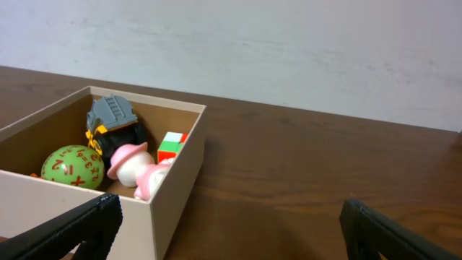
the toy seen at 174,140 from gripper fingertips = 24.8 cm.
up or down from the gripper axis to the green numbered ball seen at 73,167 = Down.
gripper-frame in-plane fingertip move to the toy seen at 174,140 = Left 7.8 cm / down 8.0 cm.
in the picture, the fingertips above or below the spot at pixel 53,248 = Above.
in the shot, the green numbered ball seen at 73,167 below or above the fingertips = Above.
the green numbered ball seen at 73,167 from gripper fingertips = 23.3 cm.
